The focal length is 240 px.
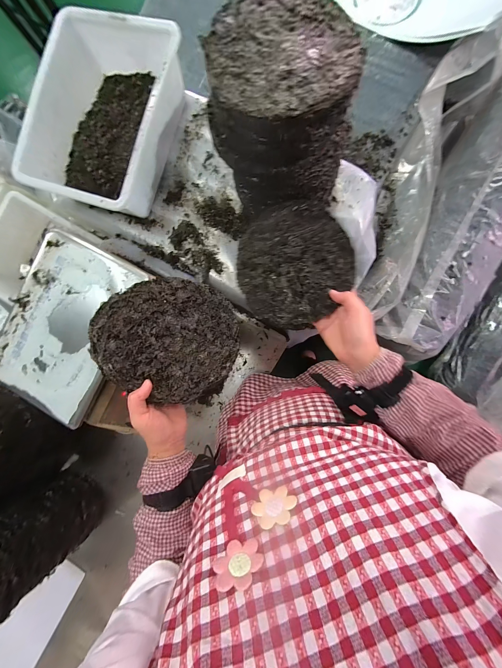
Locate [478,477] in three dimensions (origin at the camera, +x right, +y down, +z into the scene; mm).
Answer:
(245, 154, 255)

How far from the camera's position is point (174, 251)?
560 millimetres

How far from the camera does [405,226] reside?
578 mm

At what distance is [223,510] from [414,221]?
705 millimetres

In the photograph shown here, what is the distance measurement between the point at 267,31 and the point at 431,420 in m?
0.55

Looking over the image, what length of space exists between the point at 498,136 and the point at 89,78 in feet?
3.11

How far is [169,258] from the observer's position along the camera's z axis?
565 mm

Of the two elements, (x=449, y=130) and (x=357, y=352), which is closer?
(x=357, y=352)

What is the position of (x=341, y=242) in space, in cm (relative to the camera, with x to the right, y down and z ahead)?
(14.3, -14.6, 37.6)

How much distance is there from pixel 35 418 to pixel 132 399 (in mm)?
472

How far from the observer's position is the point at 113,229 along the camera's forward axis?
1.945 ft

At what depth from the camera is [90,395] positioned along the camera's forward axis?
45.2cm

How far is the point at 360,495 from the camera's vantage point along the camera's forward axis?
20.6 cm

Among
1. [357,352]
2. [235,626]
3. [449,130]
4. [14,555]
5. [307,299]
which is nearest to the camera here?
[235,626]

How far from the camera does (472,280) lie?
514 millimetres

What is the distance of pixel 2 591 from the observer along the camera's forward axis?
480mm

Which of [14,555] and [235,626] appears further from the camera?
[14,555]

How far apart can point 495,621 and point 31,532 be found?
84.2 centimetres

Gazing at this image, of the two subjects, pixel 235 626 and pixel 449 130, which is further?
pixel 449 130

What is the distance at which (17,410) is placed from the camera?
0.54 m

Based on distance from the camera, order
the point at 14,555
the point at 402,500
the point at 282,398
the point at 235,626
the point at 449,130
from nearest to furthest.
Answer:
the point at 235,626
the point at 402,500
the point at 282,398
the point at 14,555
the point at 449,130

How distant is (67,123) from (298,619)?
35.86 inches

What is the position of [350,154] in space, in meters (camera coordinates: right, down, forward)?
(0.250, -0.451, 0.596)
